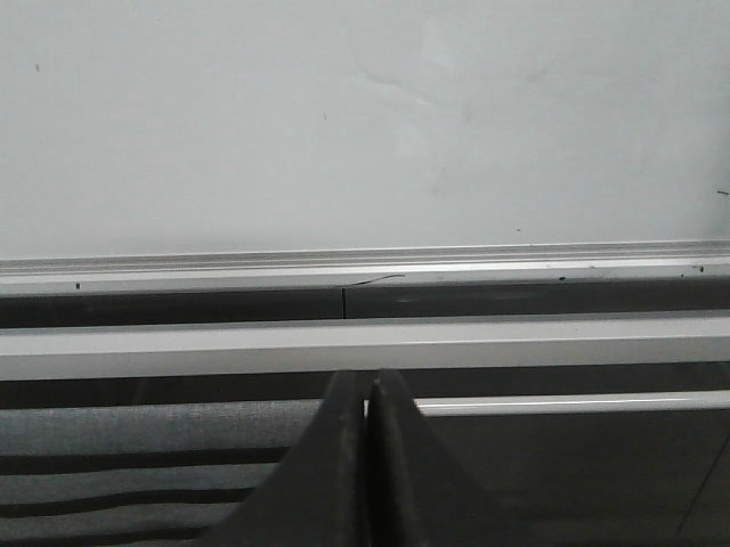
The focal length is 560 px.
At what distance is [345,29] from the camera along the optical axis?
0.202m

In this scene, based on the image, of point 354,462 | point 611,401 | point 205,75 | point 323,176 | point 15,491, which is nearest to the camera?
point 354,462

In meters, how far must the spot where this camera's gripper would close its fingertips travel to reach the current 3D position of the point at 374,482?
0.024

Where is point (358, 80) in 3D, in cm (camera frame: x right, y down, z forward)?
(-0.3, -6.4, 21.2)

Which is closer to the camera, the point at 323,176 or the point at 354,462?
the point at 354,462

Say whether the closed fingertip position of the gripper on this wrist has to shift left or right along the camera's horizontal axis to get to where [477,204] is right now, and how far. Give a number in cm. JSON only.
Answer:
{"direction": "right", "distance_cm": 4.9}

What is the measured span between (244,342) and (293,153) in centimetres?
10.9

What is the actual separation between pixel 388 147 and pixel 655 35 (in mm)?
103

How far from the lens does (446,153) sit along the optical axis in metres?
0.229

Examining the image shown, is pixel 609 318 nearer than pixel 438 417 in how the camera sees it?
Yes

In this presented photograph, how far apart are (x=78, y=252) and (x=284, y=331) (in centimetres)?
10.3

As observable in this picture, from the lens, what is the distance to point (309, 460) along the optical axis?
0.257 feet

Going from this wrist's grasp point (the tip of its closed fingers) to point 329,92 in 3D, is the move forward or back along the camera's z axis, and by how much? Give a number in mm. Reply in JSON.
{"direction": "forward", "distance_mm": 99}

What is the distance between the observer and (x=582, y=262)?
258 millimetres

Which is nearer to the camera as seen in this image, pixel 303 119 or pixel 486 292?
pixel 303 119

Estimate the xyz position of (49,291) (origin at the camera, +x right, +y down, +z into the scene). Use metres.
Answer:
(-0.149, 0.019, 0.268)

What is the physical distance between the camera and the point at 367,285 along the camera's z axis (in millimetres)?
264

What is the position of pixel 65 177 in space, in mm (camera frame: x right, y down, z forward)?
(-126, -31, 238)

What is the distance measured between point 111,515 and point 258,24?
0.330 metres

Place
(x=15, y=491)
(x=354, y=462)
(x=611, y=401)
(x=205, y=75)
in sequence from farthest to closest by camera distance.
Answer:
(x=15, y=491), (x=611, y=401), (x=205, y=75), (x=354, y=462)

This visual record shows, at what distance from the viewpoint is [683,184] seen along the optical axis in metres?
0.236

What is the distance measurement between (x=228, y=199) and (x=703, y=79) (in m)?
0.192

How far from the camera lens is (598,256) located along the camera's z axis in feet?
0.846

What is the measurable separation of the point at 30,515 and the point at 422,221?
32.9 cm

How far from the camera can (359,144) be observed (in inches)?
8.94

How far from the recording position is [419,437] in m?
0.086

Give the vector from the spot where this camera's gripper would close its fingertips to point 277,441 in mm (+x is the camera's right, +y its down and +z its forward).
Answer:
(-52, 80, 217)
